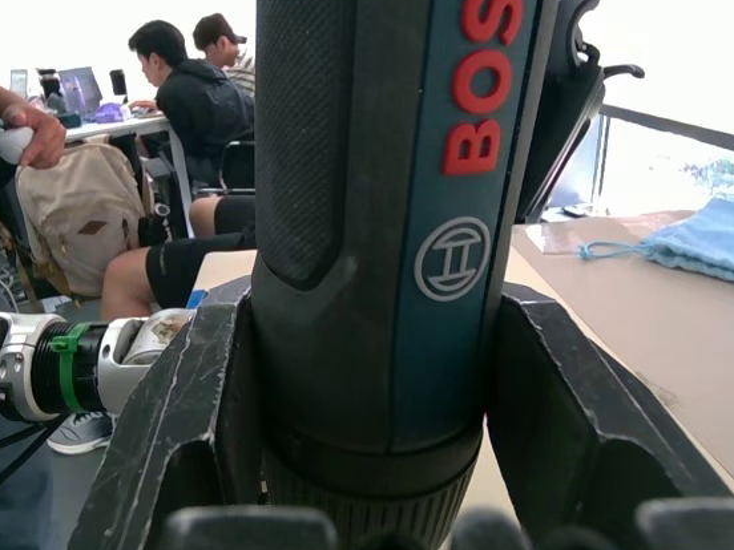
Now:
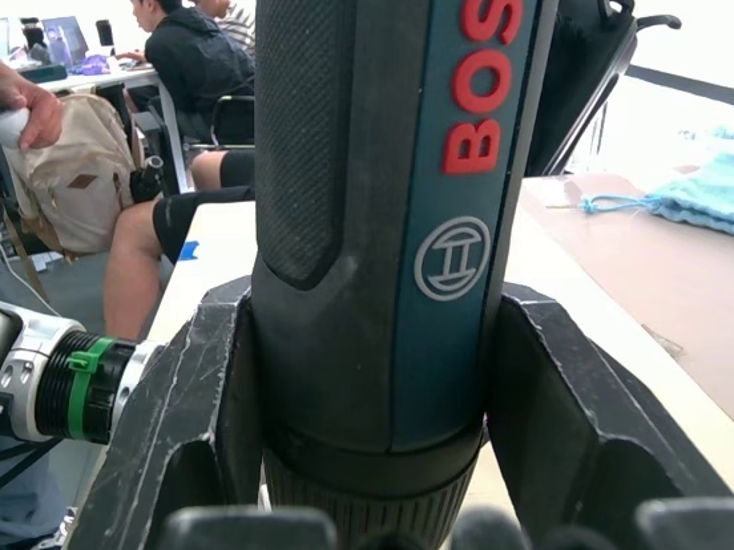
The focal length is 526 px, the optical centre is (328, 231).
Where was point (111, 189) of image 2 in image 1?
[119, 235]
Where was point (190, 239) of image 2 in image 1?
[197, 288]
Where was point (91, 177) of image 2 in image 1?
[100, 223]
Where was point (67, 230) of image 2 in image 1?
[76, 275]
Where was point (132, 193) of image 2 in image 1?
[139, 239]
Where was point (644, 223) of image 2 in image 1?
[640, 270]
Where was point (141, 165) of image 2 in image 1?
[151, 211]
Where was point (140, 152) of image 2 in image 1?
[150, 197]
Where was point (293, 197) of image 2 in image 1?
on the gripper
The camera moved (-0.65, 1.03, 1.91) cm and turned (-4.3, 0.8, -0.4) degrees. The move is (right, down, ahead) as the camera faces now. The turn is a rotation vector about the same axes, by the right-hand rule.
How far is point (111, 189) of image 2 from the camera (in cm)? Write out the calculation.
Same point in image 1: (119, 235)
Lens distortion: small
Corrected for the turn = (119, 235) rotated by (4.3, -0.8, 0.4) degrees = (110, 194)
Disparity in y = 194 − 189 = 5 px, too small to triangulate
Estimated depth ≈ 128.0 cm
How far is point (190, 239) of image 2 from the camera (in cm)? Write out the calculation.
Same point in image 1: (197, 288)
Lens distortion: small
Corrected for the turn = (197, 288) rotated by (4.3, -0.8, 0.4) degrees = (190, 248)
Disparity in y = 248 − 239 = 9 px, too small to triangulate
Estimated depth ≈ 57.9 cm
